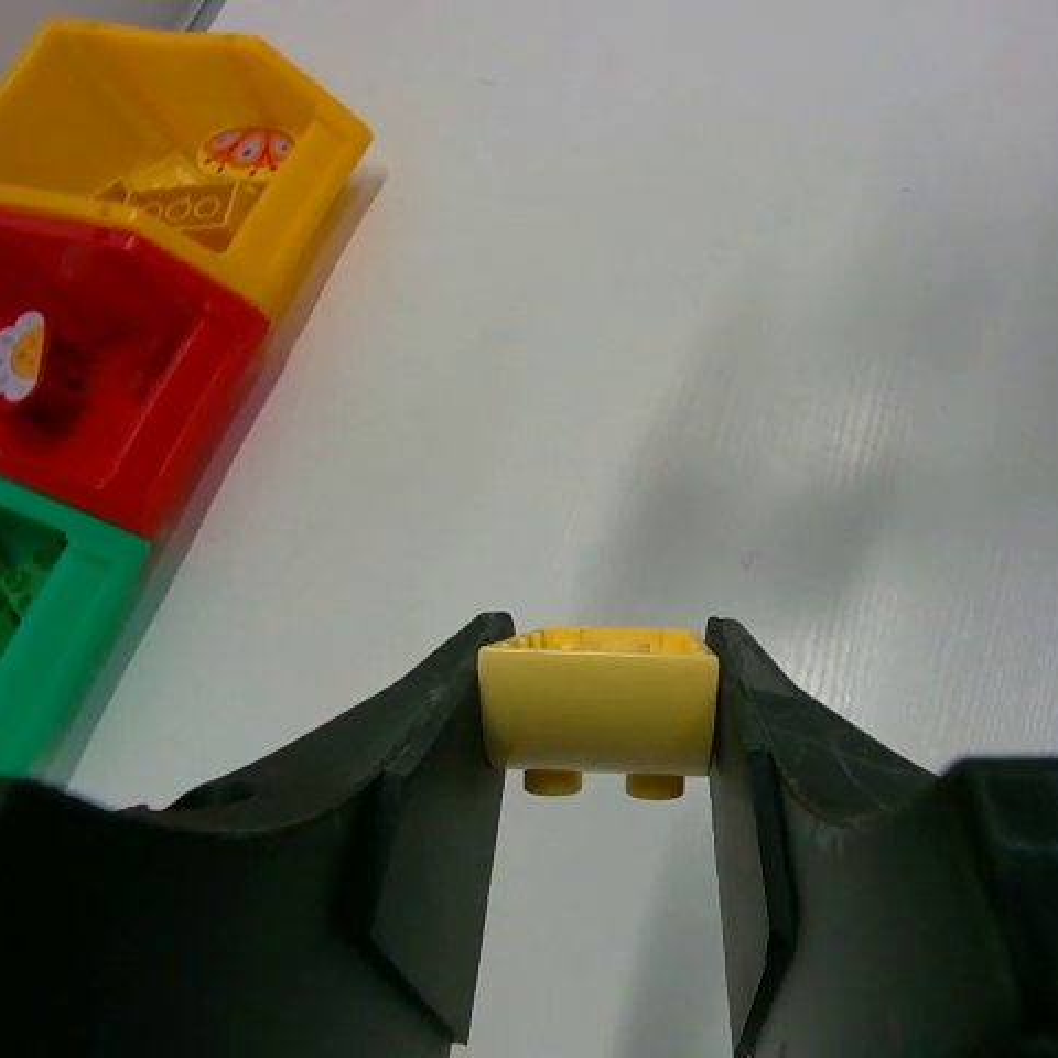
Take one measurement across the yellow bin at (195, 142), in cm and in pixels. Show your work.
True size: about 18.2 cm
Edge pixels: (0, 82), (331, 202)
Size in the image = sqrt((331 - 0)^2 + (202 - 82)^2) = 352 px
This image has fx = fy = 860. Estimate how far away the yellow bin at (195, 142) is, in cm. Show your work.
Distance from the camera = focal length * true size / size in the image = 860 * 18.2 / 352 = 44.5 cm
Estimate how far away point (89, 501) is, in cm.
36.5
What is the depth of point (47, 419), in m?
0.432
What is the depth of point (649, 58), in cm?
47.0
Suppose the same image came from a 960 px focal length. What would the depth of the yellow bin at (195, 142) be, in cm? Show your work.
Distance from the camera = focal length * true size / size in the image = 960 * 18.2 / 352 = 49.6 cm
